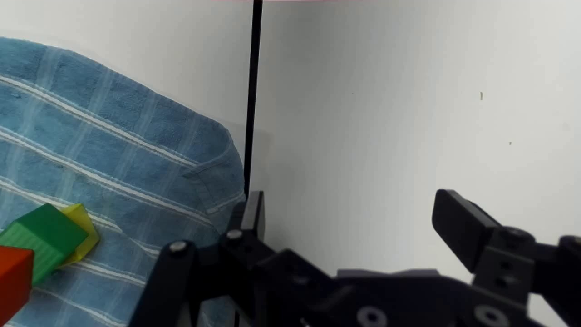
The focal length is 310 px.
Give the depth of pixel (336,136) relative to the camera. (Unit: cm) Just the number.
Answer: 38.4
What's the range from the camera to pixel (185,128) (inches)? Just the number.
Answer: 13.9
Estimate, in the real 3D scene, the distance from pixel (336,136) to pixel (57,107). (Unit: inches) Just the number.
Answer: 12.2
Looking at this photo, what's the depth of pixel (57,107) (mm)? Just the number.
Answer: 329
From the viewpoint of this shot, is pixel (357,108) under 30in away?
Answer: yes
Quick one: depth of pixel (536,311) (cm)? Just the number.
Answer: 49.5
